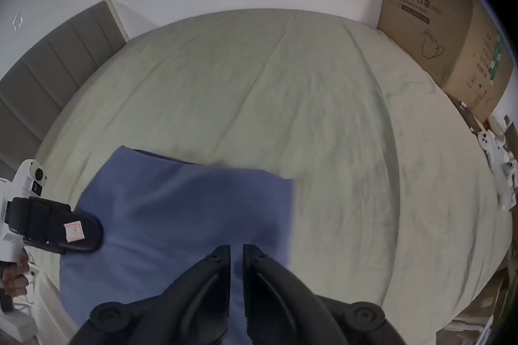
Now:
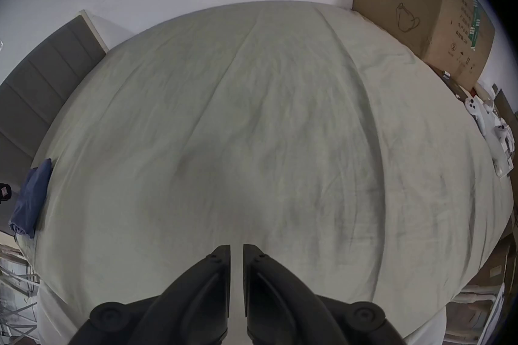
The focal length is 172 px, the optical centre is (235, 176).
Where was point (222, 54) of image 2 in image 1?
[251, 63]
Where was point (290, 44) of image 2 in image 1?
[319, 61]
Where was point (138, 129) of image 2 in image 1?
[158, 130]
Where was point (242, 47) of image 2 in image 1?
[272, 58]
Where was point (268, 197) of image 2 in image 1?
[293, 223]
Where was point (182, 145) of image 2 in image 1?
[206, 156]
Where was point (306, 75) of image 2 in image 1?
[335, 97]
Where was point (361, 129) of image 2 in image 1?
[383, 161]
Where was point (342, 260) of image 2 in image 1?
[353, 288]
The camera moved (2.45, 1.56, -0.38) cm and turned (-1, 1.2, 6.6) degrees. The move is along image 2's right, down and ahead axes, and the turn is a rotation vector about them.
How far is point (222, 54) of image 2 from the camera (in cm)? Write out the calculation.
Same point in image 1: (251, 63)
Lens distortion: too large to triangulate
Estimated depth ≈ 28.6 cm
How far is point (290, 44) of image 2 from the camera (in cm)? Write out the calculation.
Same point in image 1: (319, 61)
Lens distortion: too large to triangulate
Estimated depth ≈ 27.5 cm
